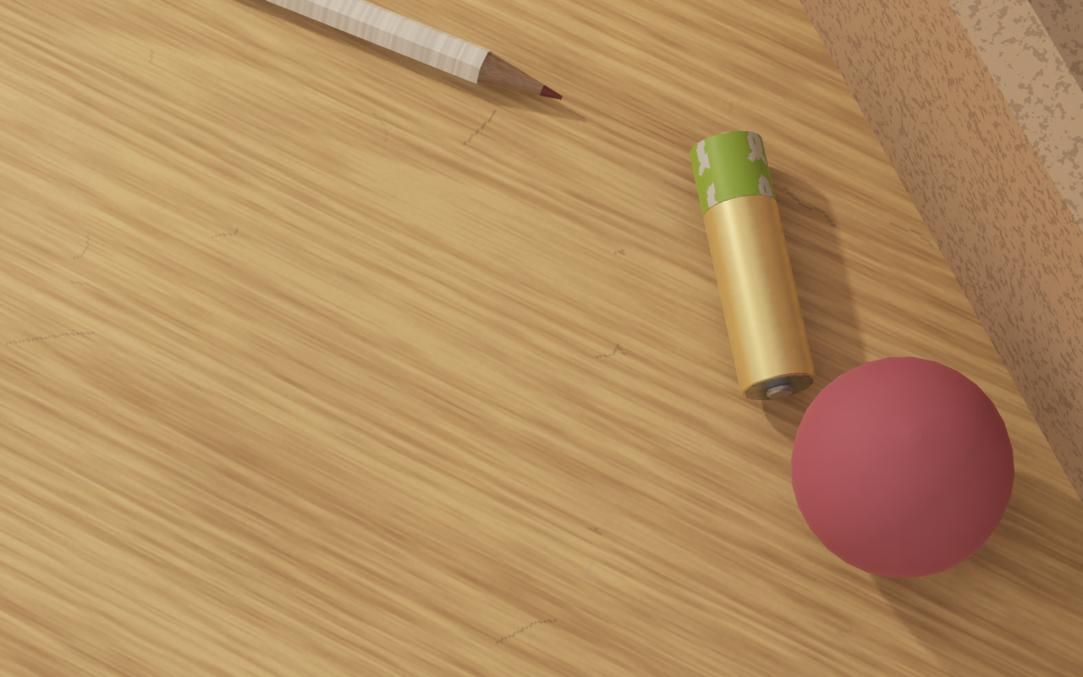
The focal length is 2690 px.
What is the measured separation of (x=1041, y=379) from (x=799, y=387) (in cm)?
4.5

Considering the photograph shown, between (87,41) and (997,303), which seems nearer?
(997,303)

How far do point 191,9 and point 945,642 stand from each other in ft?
0.633

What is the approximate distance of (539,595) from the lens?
1.633ft

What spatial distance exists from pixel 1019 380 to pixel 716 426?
0.189 ft

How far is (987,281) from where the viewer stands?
49.9 centimetres

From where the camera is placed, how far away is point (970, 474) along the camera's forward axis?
467 millimetres

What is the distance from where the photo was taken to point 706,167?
1.680ft

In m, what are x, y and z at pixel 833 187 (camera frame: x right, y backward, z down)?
(0.057, -0.524, -0.029)

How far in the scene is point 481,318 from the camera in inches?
20.28

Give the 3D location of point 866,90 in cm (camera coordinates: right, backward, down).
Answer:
(6.3, -52.0, -4.8)

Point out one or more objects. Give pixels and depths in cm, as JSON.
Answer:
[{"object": "ball", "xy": [902, 467], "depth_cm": 46.5}]

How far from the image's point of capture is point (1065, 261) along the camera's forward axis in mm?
454

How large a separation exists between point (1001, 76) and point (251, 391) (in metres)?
0.155

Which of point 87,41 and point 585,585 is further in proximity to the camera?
point 87,41

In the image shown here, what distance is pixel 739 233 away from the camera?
1.659 ft

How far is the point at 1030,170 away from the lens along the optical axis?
1.481ft

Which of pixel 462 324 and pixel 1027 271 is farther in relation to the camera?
pixel 462 324
